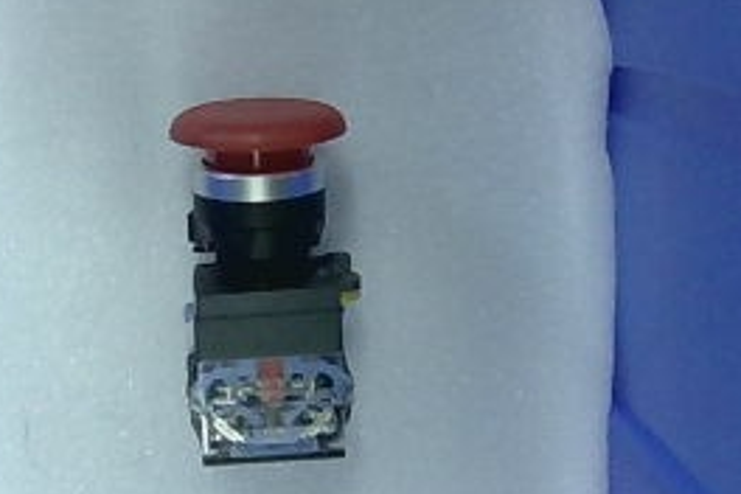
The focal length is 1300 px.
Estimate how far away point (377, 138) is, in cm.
30.5
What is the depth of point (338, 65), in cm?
30.1
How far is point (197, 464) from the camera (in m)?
0.321
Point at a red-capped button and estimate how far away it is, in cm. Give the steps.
Pixel: (242, 133)
Opposite edges: (169, 136), (338, 136)
Size in the image = 338 - 169 = 169 px
Real size ≈ 3.6 cm
Distance from the camera = focal length · real size / size in the image = 1300 · 3.6 / 169 = 27.7 cm
